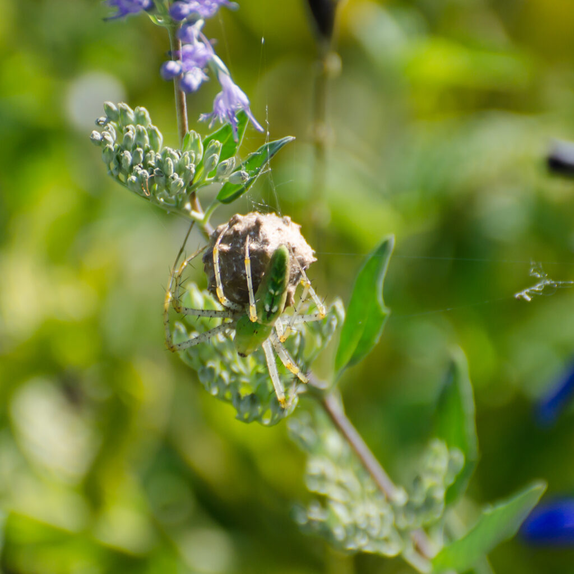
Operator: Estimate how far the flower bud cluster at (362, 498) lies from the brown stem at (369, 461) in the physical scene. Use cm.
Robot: Close to 0.8 centimetres.
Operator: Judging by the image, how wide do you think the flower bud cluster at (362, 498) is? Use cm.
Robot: Close to 2.0 centimetres.
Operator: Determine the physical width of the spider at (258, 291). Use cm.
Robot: Something like 2.4 centimetres.
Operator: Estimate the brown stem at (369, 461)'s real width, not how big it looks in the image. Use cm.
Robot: The brown stem at (369, 461): about 0.2 centimetres.
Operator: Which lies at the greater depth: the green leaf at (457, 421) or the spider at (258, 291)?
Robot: I'd go with the green leaf.
